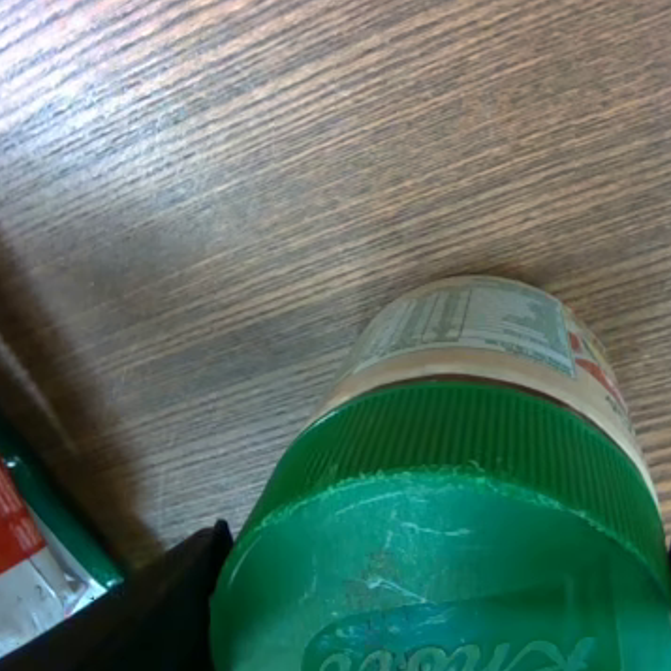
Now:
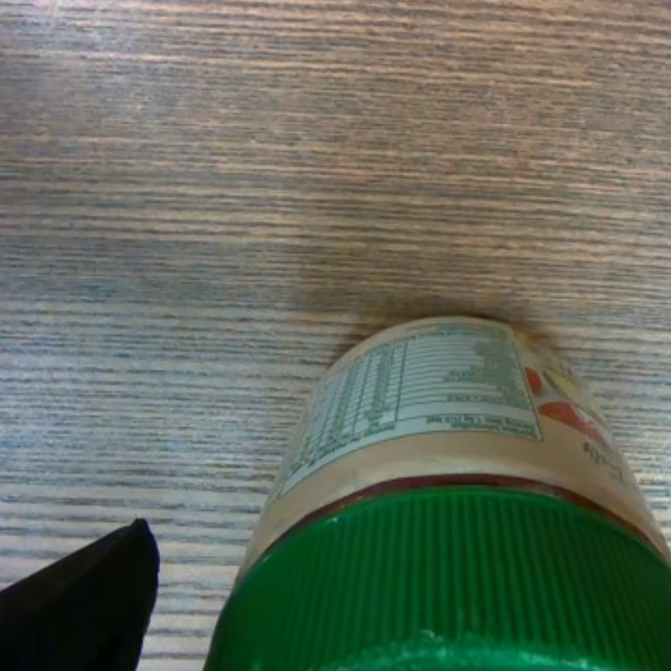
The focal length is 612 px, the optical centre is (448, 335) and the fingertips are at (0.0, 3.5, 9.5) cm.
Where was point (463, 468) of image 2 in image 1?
[512, 378]
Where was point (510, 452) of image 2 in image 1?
[549, 378]
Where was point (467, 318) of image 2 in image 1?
[521, 282]
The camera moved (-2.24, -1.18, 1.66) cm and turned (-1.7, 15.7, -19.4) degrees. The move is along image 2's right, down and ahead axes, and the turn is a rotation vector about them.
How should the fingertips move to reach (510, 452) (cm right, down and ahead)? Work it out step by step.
Same point in image 1: (549, 378)
Lens distortion: small
Corrected for the turn = (549, 378) rotated by (1.7, -15.7, 19.4) degrees = (366, 363)
Parallax in x = 366 - 510 = -144 px
Pixels from centre = 366 - 448 = -82 px
Depth = (focal length * move right - pixels from centre * move ahead) / parallax = (612 * (-2.24) - (-82) * 1.66) / (-144) = (-1370.88 - (-136.12)) / (-144) = -1234.76 / (-144) = 8.6 cm
Right of the camera = (x - centre x) * depth / focal length = (510 - 448) * 8.6 / 612 = 0.9 cm
Down from the camera = (y - centre y) * depth / focal length = (452 - 335) * 8.6 / 612 = 1.6 cm
From the fingertips = (right, down, depth) - fingertips = (0.9, 1.6, 8.6) - (0.0, 3.5, 9.5) = (0.9, -1.9, -0.9) cm
Would the fingertips close on that exact spot? no
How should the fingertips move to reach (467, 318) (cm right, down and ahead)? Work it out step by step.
Same point in image 1: (521, 282)
Lens distortion: small
Corrected for the turn = (521, 282) rotated by (1.7, -15.7, 19.4) degrees = (372, 263)
Parallax in x = 372 - 467 = -95 px
Pixels from centre = 372 - 448 = -76 px
Depth = (focal length * move right - pixels from centre * move ahead) / parallax = (612 * (-2.24) - (-76) * 1.66) / (-95) = (-1370.88 - (-126.16)) / (-95) = -1244.72 / (-95) = 13.1 cm
Right of the camera = (x - centre x) * depth / focal length = (467 - 448) * 13.1 / 612 = 0.4 cm
Down from the camera = (y - centre y) * depth / focal length = (318 - 335) * 13.1 / 612 = -0.4 cm
From the fingertips = (right, down, depth) - fingertips = (0.4, -0.4, 13.1) - (0.0, 3.5, 9.5) = (0.4, -3.9, 3.6) cm
Would the fingertips close on that exact spot? no
